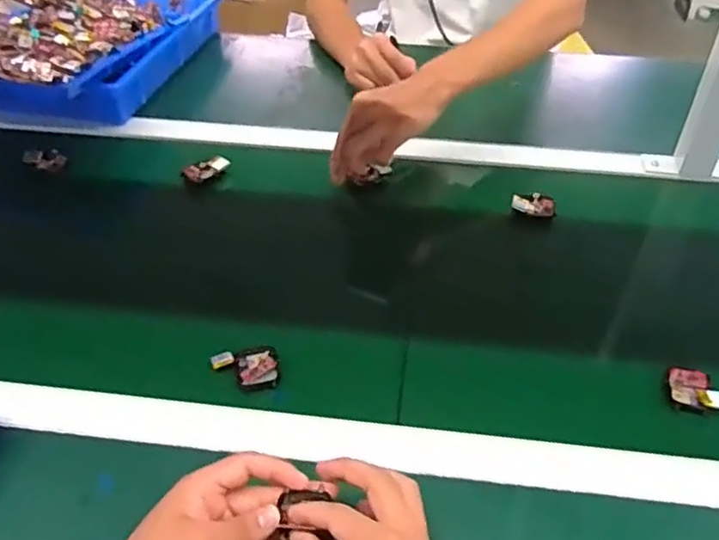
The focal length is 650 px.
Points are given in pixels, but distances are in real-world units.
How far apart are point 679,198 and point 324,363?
53.8cm

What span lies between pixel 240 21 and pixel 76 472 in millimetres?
2054

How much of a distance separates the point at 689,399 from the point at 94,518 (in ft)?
1.592

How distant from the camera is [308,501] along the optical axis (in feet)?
1.398

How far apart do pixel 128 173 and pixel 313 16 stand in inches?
14.45

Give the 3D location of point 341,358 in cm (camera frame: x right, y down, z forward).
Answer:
(-1.6, 8.1, 59.8)

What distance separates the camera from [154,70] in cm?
89.5

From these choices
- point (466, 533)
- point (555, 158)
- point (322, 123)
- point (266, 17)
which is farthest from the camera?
point (266, 17)

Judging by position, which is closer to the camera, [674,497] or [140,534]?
[140,534]

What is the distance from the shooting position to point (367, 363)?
594 millimetres

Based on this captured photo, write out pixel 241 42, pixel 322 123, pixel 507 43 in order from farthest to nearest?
pixel 241 42 → pixel 322 123 → pixel 507 43

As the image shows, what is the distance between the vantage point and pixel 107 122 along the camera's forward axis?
85.5cm

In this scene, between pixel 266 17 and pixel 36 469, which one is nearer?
pixel 36 469

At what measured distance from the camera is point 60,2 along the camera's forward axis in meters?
0.873

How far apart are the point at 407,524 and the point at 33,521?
0.914 feet

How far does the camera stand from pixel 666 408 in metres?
0.549

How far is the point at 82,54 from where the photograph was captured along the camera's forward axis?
81.5cm

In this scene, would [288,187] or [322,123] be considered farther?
[322,123]

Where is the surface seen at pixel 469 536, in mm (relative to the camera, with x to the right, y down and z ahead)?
(79, 191, 466)

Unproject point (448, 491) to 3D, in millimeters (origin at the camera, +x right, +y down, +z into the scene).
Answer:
(67, 165, 485)

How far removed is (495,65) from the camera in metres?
0.744

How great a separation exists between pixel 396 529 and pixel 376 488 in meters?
0.030

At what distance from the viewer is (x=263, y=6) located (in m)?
2.293
